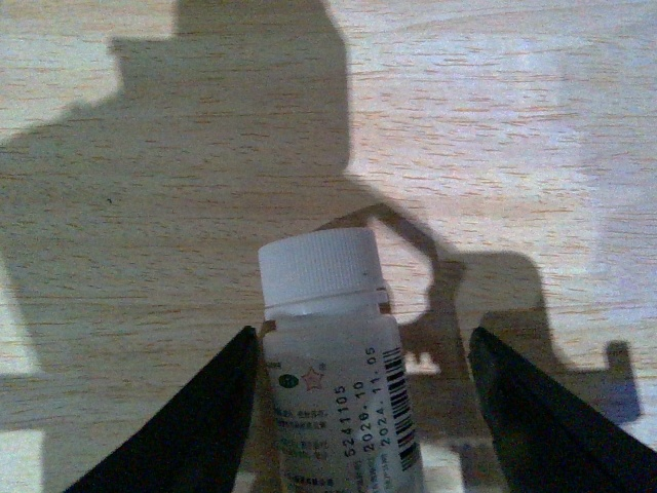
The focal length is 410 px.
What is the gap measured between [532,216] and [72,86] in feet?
0.429

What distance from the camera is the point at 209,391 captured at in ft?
0.245

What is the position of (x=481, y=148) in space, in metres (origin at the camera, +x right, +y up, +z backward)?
(0.042, 0.028, -0.111)

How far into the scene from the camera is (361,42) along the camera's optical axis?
115mm

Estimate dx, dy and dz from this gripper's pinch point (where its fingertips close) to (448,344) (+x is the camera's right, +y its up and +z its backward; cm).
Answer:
(2.3, -0.1, -0.4)

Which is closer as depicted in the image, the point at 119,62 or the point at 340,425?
the point at 340,425

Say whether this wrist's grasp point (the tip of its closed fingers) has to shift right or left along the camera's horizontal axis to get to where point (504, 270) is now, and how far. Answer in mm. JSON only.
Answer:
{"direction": "right", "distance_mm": 38}

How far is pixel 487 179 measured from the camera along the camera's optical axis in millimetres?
110

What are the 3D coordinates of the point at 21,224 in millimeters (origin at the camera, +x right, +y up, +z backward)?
(-82, 7, -107)

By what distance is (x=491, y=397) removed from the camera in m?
0.079

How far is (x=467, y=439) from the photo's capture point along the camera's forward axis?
0.335ft

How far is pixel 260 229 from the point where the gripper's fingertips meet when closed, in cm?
3.9

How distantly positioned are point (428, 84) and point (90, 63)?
0.095m

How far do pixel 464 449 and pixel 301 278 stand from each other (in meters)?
0.062

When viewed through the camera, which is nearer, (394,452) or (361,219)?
(394,452)

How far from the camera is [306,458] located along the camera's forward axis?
0.254 feet

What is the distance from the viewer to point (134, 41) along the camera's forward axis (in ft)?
0.376

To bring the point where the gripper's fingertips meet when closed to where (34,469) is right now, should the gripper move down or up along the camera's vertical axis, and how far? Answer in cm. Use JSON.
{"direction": "down", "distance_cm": 3.1}

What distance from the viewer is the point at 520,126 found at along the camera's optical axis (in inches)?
4.39

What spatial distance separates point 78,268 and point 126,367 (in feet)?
0.095

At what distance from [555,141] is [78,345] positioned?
0.137 metres

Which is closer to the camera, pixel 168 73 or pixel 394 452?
pixel 394 452

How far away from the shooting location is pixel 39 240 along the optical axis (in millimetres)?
107

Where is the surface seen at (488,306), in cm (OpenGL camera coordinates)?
(4.1, -1.4, -10.6)
